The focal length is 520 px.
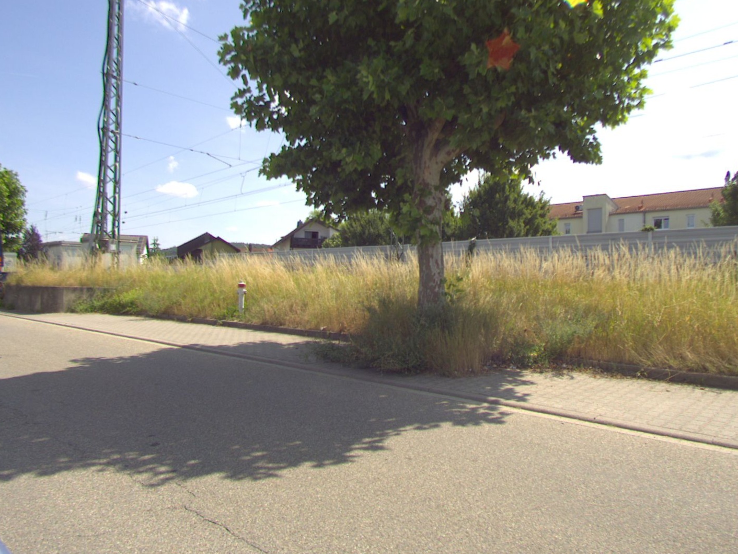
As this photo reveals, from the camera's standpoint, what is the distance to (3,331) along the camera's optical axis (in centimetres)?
1481

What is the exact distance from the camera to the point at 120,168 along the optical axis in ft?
71.0

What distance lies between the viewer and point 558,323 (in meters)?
8.07

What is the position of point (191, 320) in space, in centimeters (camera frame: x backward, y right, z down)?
(-1509, -508, 122)

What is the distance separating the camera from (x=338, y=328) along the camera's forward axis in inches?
447

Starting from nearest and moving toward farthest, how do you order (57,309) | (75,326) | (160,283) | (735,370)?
(735,370)
(75,326)
(57,309)
(160,283)

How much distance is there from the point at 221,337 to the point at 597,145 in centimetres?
914

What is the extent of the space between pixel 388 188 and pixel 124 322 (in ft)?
36.1

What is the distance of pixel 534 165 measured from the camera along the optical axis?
26.9ft

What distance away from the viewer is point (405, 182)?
8285mm

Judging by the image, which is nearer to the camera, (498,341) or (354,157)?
(354,157)

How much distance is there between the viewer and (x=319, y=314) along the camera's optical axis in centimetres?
1216

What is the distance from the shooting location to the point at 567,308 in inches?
350

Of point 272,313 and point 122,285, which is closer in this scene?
point 272,313

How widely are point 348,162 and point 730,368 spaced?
5700 mm

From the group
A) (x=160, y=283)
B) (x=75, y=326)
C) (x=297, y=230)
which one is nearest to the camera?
(x=75, y=326)

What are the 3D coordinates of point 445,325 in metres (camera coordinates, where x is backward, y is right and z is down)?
(-7.93, 1.16, 0.72)

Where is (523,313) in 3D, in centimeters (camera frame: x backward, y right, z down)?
(-901, 269, 61)

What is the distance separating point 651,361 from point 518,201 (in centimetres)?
2765

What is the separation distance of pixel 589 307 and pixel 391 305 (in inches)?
149

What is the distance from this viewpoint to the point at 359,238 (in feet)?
138

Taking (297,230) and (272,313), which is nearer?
(272,313)

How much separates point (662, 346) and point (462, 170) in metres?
5.24
